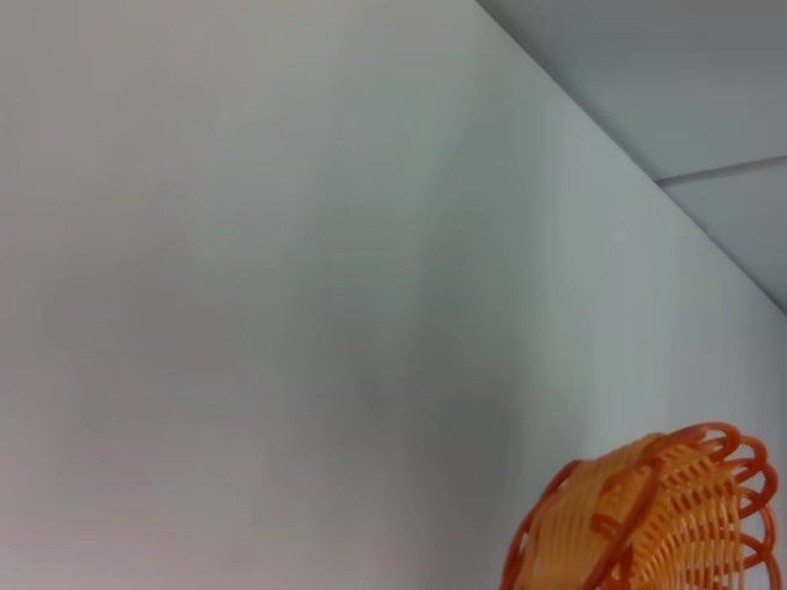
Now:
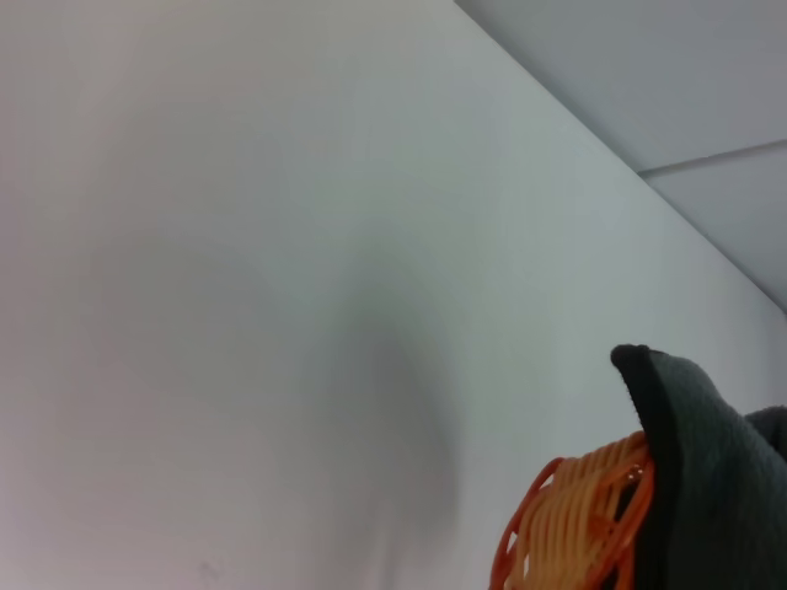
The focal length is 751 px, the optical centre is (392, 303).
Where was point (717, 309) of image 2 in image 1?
[729, 317]
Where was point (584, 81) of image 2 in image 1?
[607, 90]
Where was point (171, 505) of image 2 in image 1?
[209, 489]
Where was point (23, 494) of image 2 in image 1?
[72, 473]
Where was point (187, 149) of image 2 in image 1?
[231, 145]
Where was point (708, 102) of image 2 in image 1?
[728, 113]
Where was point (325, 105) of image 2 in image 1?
[360, 106]
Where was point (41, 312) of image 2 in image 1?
[92, 298]
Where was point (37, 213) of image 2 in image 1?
[90, 202]
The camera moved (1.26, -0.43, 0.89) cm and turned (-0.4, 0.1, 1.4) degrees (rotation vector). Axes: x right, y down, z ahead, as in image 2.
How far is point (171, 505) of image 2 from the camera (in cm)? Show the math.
Match in image 1: (209, 489)
Lens distortion: small
Corrected for the turn = (209, 489) rotated by (0.4, -0.1, -1.4) degrees = (212, 488)
Disparity in x = 212 - 171 = 41 px
Pixels from centre = 212 - 392 = -180 px
Depth = (focal length * move right - pixels from centre * move ahead) / disparity = (751 * 1.26 - (-180) * 0.89) / 41 = (946.26 - (-160.2)) / 41 = 1106.46 / 41 = 27.0 cm
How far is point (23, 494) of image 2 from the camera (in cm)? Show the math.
Match in image 1: (72, 473)
Lens distortion: small
Corrected for the turn = (72, 473) rotated by (0.4, -0.1, -1.4) degrees = (75, 475)
Disparity in x = 75 - 23 = 52 px
Pixels from centre = 75 - 392 = -317 px
Depth = (focal length * move right - pixels from centre * move ahead) / disparity = (751 * 1.26 - (-317) * 0.89) / 52 = (946.26 - (-282.13)) / 52 = 1228.39 / 52 = 23.6 cm
